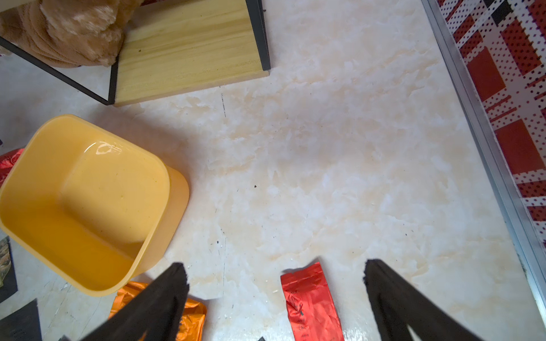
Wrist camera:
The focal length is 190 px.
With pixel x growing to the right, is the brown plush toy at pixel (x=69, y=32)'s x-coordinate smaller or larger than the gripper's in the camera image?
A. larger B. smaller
B.
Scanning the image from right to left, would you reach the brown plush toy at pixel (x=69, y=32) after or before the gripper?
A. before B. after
B.
